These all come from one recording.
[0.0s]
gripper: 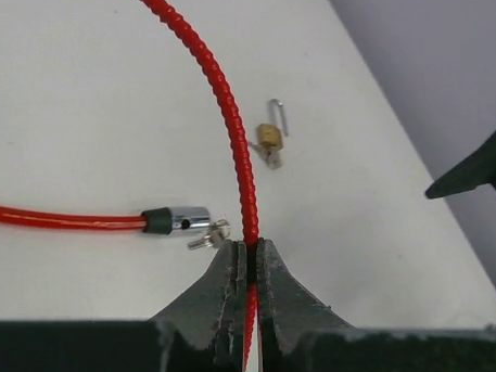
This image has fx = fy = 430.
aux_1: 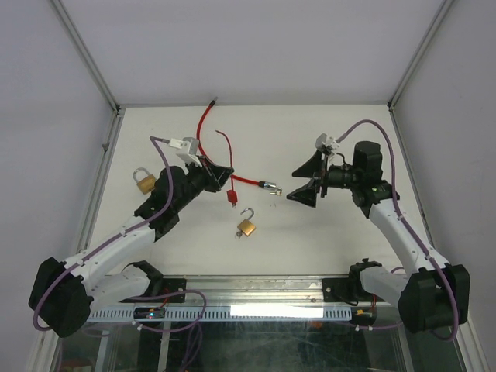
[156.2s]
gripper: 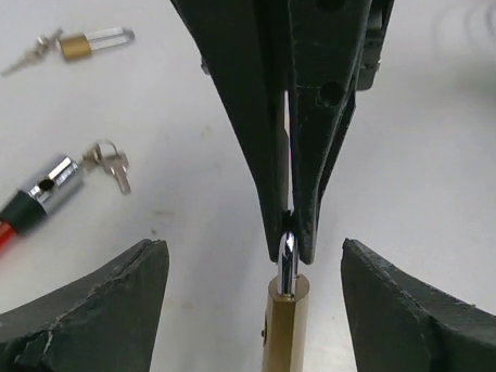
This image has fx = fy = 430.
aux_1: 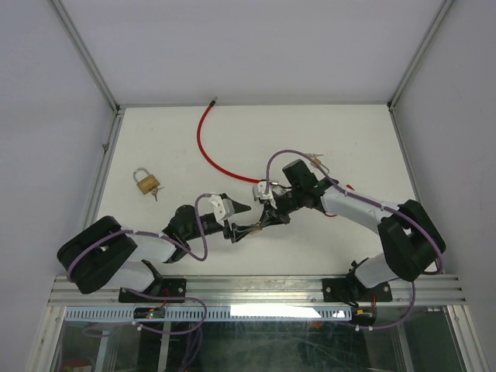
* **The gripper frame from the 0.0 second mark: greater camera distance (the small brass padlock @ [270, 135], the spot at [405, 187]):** spot at [405, 187]
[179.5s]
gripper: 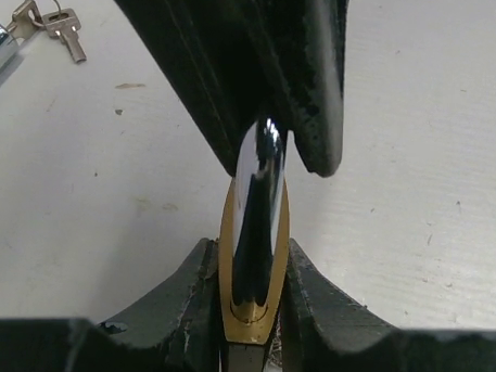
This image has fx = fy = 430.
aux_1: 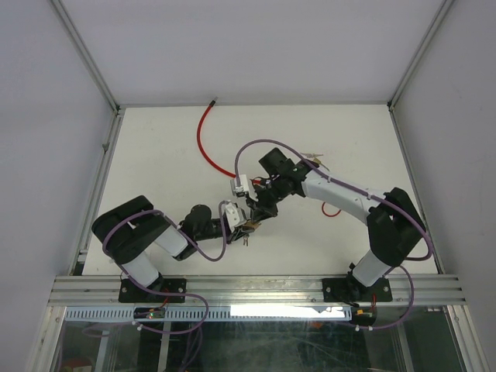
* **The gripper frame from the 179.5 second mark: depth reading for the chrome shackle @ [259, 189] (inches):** 2.9
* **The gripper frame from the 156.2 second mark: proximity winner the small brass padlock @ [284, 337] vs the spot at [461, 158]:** small brass padlock @ [284, 337]
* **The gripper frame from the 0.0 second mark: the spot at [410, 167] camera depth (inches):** 27.4
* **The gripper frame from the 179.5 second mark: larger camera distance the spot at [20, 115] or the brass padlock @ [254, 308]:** spot at [20, 115]
